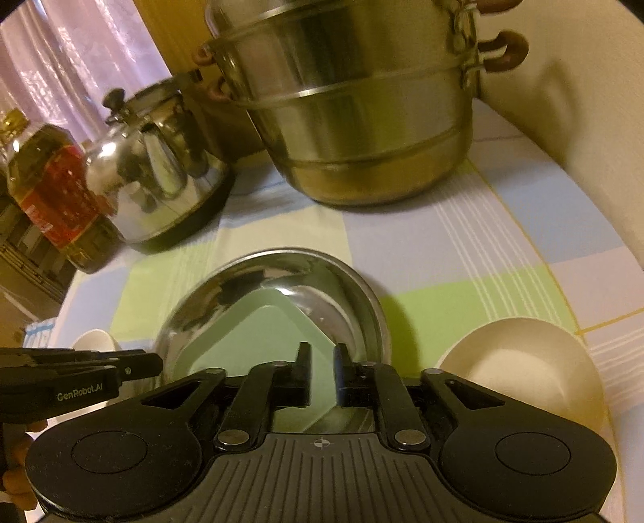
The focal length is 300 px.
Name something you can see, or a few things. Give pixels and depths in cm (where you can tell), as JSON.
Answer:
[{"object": "steel dish", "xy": [354, 290], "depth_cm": 22.5}, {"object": "cream bowl", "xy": [519, 369], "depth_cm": 17.7}, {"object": "green plate", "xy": [257, 334], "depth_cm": 26.2}, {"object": "white wall", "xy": [564, 100]}]

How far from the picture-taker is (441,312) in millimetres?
227

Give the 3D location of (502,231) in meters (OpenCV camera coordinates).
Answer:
(0.177, -0.046, 0.253)

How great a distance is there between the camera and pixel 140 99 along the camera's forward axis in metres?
0.283

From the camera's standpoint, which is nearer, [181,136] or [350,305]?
[350,305]

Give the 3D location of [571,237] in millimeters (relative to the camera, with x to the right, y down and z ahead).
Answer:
(248, -41, 219)

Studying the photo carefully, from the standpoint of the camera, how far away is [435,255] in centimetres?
26.1

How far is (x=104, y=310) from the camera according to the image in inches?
14.90

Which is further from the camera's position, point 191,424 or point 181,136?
point 181,136

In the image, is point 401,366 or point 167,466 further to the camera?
point 401,366

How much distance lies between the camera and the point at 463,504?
0.036m

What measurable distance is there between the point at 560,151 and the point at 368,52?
0.291 m

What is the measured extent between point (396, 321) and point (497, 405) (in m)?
0.171

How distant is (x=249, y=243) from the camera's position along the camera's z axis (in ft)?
1.155

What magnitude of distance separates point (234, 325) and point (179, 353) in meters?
0.062

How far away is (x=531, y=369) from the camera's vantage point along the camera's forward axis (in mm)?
173

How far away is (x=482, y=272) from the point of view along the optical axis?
0.235 meters

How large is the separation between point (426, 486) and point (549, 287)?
0.241 m
